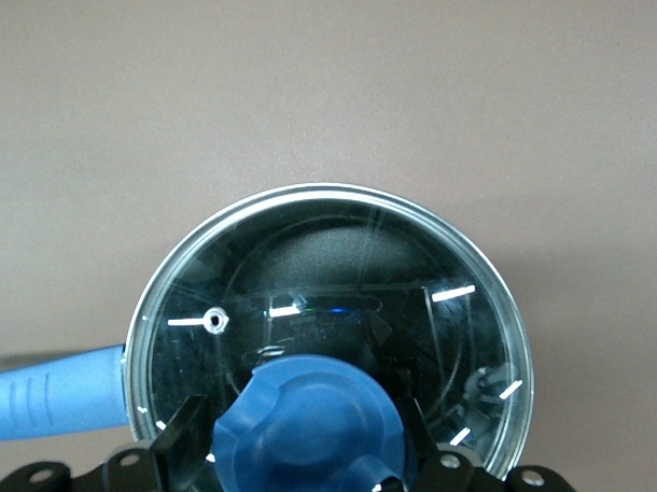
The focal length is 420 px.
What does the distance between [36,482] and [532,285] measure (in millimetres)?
250

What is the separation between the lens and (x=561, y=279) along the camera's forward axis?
251mm

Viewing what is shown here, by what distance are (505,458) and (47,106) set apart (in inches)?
12.72

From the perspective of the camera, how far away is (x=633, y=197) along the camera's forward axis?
0.247 metres

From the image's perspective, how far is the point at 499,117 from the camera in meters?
0.249

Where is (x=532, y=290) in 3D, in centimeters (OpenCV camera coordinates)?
(12.4, 2.7, 25.2)

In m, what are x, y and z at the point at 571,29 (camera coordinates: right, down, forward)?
(0.142, -0.126, 0.245)

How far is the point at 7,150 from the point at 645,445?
443 mm

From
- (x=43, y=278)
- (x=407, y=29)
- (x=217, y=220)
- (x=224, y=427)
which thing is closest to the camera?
(x=224, y=427)

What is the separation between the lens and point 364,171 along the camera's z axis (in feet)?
0.839

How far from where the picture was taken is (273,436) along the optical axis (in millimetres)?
131

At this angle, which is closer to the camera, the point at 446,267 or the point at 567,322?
the point at 446,267

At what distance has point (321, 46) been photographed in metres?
0.254

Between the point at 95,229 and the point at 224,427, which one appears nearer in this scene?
the point at 224,427

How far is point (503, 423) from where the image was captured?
17.4 cm

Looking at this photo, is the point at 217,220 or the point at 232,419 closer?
the point at 232,419

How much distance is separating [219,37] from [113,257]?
0.504 feet

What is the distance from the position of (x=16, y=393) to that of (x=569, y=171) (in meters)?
0.321

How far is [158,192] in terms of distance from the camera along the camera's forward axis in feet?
0.865

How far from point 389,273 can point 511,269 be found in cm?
10.1

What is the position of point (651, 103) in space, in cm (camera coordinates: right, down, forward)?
(18.8, -8.3, 24.4)

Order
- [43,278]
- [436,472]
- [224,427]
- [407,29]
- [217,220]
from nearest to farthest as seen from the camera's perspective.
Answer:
[436,472] < [224,427] < [217,220] < [407,29] < [43,278]

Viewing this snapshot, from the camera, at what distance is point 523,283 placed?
0.252 meters
